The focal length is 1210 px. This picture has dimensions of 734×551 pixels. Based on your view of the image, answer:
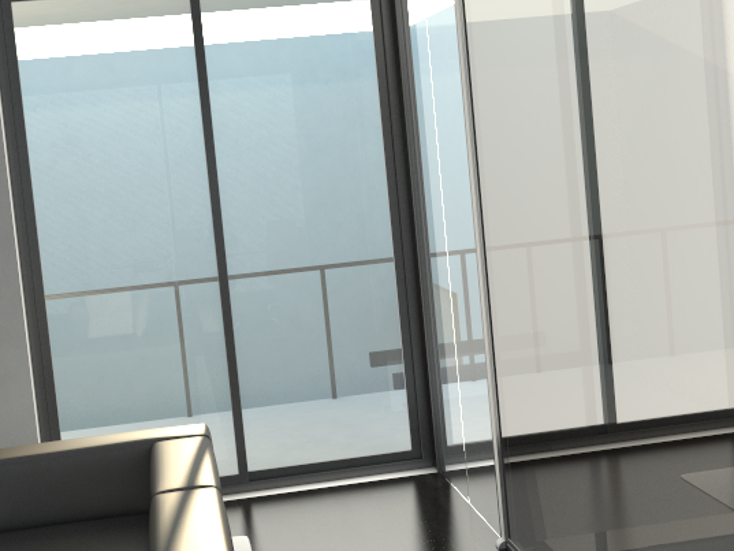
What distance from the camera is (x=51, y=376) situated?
6094 mm

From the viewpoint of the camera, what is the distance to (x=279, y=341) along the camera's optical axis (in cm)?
631

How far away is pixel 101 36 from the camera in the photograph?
19.6 feet

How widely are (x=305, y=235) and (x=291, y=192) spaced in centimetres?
24

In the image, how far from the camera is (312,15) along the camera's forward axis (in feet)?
20.2

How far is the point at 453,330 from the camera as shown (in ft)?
18.8

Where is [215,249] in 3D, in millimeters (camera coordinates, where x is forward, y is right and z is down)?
(6177, -777, -133)

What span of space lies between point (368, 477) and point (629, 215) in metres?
3.31

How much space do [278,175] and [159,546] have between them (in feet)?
9.92

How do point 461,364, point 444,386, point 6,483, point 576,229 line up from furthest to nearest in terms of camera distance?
point 444,386 > point 461,364 > point 6,483 > point 576,229

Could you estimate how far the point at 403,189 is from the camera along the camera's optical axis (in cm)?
631

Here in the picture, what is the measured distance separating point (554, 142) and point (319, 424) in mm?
2848

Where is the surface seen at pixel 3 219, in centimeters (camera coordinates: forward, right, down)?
(588, -178, -27)

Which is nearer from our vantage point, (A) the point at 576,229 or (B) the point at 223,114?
(A) the point at 576,229

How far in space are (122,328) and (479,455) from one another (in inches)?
76.2

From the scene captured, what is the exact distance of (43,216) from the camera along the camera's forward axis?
601 cm

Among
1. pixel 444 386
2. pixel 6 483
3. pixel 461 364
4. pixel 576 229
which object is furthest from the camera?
pixel 444 386

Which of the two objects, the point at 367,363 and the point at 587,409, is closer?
the point at 587,409

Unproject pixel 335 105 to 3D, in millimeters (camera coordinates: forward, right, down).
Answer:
(6238, -163, -876)

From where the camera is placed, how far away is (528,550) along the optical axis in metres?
4.84

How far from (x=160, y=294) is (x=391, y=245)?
4.02ft

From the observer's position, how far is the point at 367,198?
20.7ft

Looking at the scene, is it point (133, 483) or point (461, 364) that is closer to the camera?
point (133, 483)
